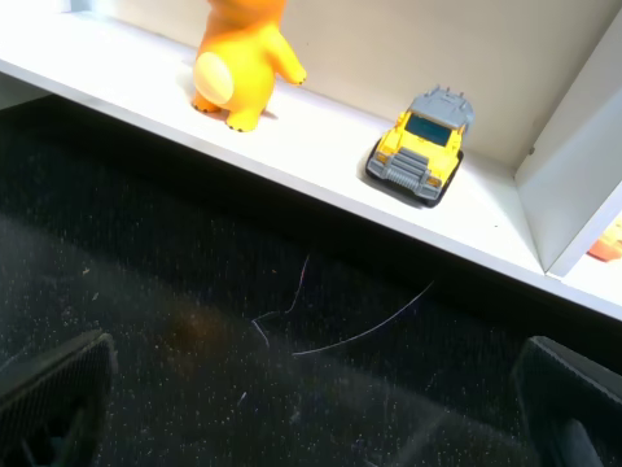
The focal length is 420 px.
- the yellow truck at x=416, y=156 measured width: 0.054 m
- the orange toy at x=245, y=52–the yellow truck at x=416, y=156 distance: 0.146 m
